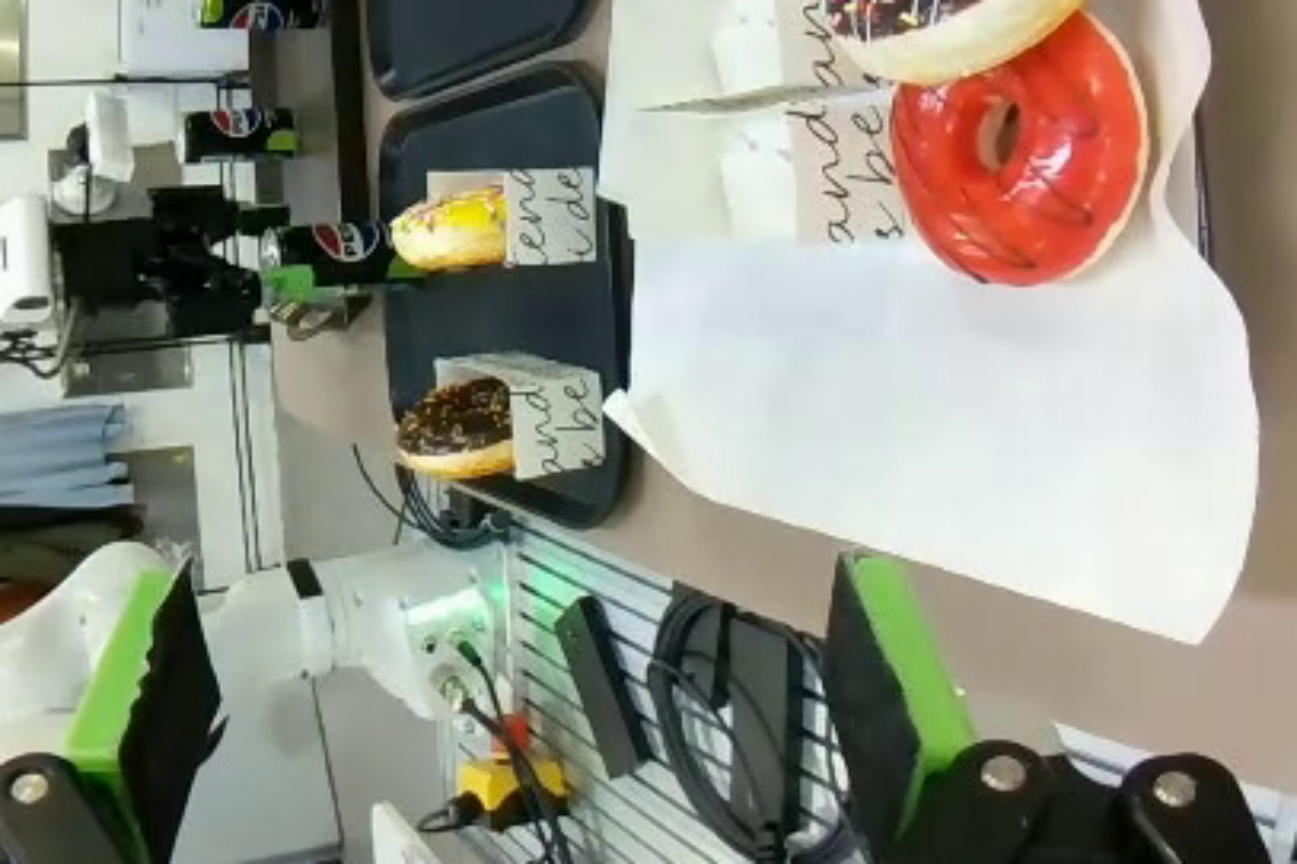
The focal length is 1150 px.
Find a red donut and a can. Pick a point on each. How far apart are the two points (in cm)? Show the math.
Red donut: at (1018, 157), depth ≈ 32.1 cm
Can: at (246, 129), depth ≈ 110.2 cm
Difference in the image plane ≈ 40.5 cm
Depth difference = 110.2 - 32.1 = 78.1 cm
Distance = sqrt(difference in the image plane^2 + depth difference^2) = sqrt(40.5^2 + 78.1^2) = 88.0 cm
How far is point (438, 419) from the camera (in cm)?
66.1
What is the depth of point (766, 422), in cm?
46.1
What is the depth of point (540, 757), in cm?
103.4
